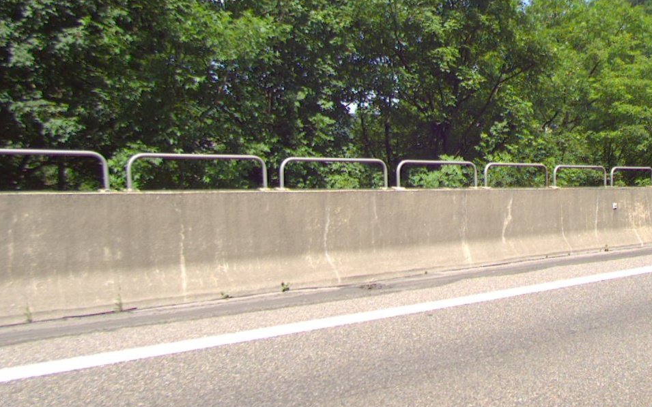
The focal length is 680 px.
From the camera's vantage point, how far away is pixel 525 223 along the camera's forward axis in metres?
11.2

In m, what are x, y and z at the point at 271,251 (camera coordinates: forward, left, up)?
(8.46, 0.64, -0.56)

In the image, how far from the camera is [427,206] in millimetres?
9923

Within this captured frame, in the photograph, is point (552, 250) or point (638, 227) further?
point (638, 227)

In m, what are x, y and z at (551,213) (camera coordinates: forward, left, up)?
(11.65, -4.00, -0.17)

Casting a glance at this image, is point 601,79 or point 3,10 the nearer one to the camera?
point 3,10

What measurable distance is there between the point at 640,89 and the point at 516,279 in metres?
20.1

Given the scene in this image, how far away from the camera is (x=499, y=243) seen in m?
10.8

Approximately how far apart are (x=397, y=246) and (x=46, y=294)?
4552 mm

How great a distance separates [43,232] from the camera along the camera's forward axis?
7.07 meters

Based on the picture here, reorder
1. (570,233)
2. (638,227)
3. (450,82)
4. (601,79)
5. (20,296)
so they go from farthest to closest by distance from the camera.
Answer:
(601,79) → (450,82) → (638,227) → (570,233) → (20,296)

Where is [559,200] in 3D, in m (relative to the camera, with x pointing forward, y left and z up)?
(11.76, -4.19, 0.03)

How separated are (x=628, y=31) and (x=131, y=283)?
23.3 meters

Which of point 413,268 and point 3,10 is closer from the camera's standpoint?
point 413,268

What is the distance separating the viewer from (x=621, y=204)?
42.5 ft

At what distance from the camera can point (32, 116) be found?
37.2 ft

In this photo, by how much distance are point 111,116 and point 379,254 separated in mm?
5739

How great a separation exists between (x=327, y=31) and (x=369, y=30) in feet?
5.92

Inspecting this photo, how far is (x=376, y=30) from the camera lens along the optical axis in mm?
18322

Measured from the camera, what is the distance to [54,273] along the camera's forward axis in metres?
7.08

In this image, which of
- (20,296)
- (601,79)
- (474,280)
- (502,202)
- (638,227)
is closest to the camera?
(20,296)

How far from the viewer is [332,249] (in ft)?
29.4

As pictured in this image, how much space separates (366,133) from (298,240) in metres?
16.1
